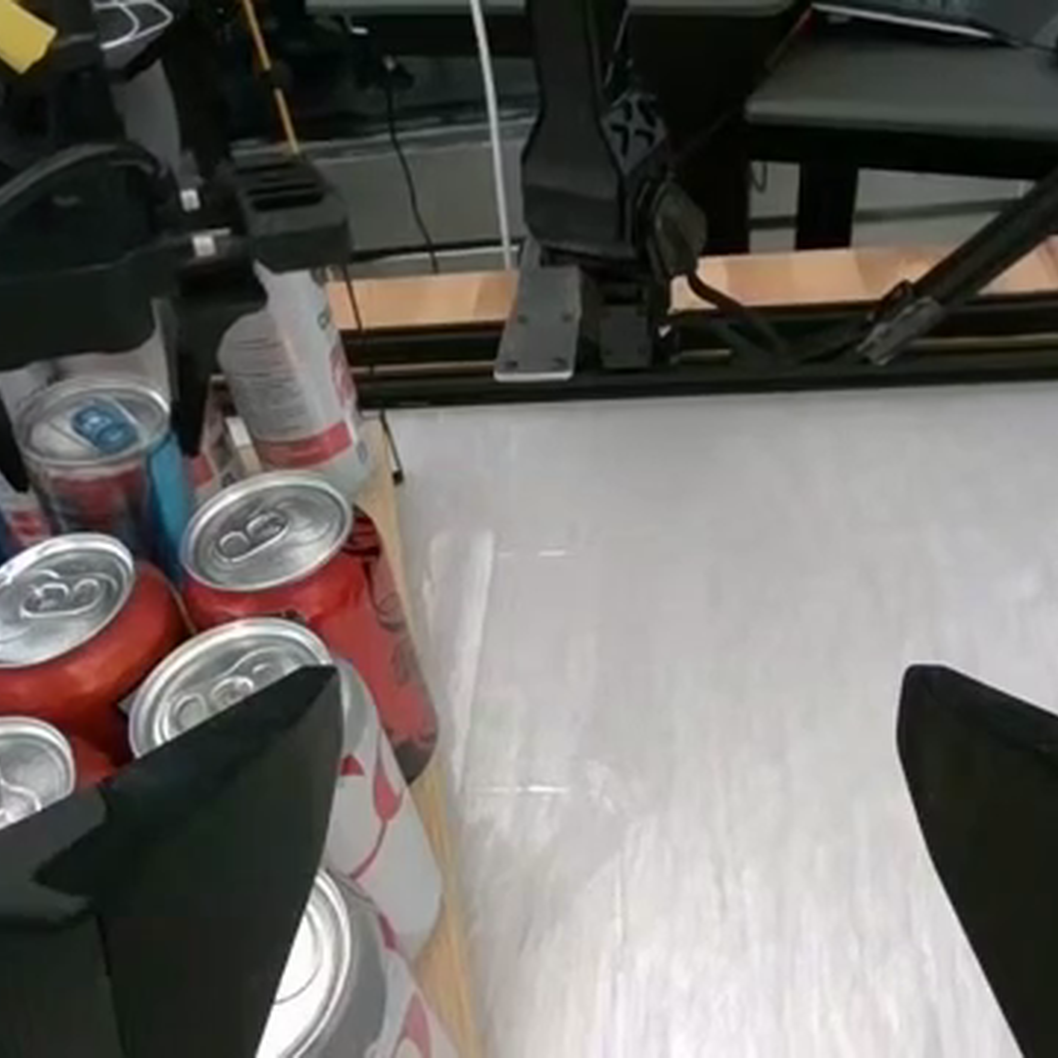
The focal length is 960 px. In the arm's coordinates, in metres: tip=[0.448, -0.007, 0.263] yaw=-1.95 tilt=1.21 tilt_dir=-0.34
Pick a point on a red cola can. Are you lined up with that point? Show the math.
Red cola can: pixel (277, 556)
Where the gripper would land if it went straight down: below the image
Gap right in the image ≈ -0.093 m
Gap up in the image ≈ 0.136 m
Image right, in the arm's axes = (cos(yaw), sin(yaw)) = (cos(-1.95), sin(-1.95)) = (-0.370, -0.929)
Image up, in the arm's axes = (-sin(yaw), cos(yaw)) = (0.929, -0.370)
Move = gap right * image right + gap up * image up = -0.093 * (-0.370, -0.929) + 0.136 * (0.929, -0.370) = (0.161, 0.036) m
Goal = tip + move = (0.448, -0.007) + (0.161, 0.036) = (0.609, 0.029) m
Length of the move = sqrt(0.161^2 + 0.036^2) = 0.165 m
Lined up (within 0.02 m)? 0.165 >= 0.02, so no
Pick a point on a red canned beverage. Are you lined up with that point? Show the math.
Red canned beverage: pixel (4, 765)
Where the gripper would land if it went straight down: below the image
Gap right in the image ≈ -0.149 m
Gap up in the image ≈ 0.068 m
Image right, in the arm's axes = (cos(yaw), sin(yaw)) = (cos(-1.95), sin(-1.95)) = (-0.370, -0.929)
Image up, in the arm's axes = (-sin(yaw), cos(yaw)) = (0.929, -0.370)
Move = gap right * image right + gap up * image up = -0.149 * (-0.370, -0.929) + 0.068 * (0.929, -0.370) = (0.118, 0.113) m
Goal = tip + move = (0.448, -0.007) + (0.118, 0.113) = (0.566, 0.106) m
Length of the move = sqrt(0.118^2 + 0.113^2) = 0.163 m
Lined up (within 0.02 m)? 0.163 >= 0.02, so no
